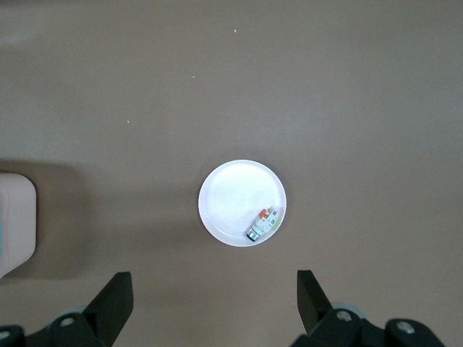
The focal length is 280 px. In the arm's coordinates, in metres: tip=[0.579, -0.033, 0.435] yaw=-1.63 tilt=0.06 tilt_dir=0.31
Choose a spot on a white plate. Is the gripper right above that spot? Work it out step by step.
White plate: pixel (241, 188)
Where the gripper would land: (230, 190)
Gap right in the picture ~ 0.024 m
Gap up in the picture ~ 0.004 m
Picture right, in the arm's axes = (cos(yaw), sin(yaw)) = (cos(-1.63), sin(-1.63)) = (-0.059, -0.998)
Picture up, in the arm's axes = (-sin(yaw), cos(yaw)) = (0.998, -0.059)
Move = gap right * picture right + gap up * picture up = 0.024 * (-0.059, -0.998) + 0.004 * (0.998, -0.059) = (0.003, -0.024) m
Goal = tip + move = (0.579, -0.033) + (0.003, -0.024) = (0.582, -0.057) m
Distance to move = sqrt(0.003**2 + (-0.024)**2) = 0.024 m
Lined up (within 0.02 m)? 0.024 >= 0.02, so no
